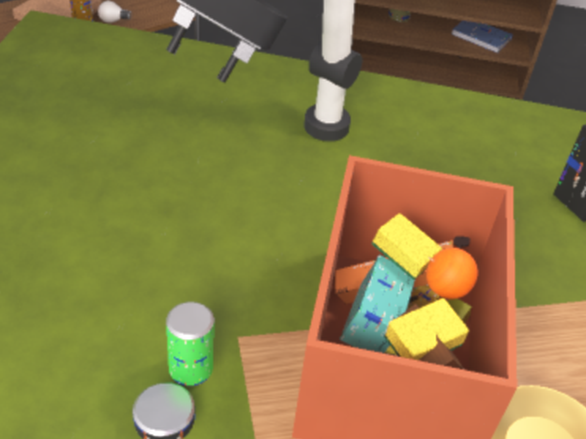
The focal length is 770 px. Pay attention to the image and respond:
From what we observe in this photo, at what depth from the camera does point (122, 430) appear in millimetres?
1084

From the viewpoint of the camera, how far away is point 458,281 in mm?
1084

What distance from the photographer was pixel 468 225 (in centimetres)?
125.0

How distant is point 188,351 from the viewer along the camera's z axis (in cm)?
108.0

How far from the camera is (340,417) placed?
103.6cm

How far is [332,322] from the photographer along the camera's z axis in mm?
1246

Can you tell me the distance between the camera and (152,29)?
211.9 centimetres

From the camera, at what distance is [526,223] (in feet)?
4.80

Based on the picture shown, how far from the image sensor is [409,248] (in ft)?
3.72
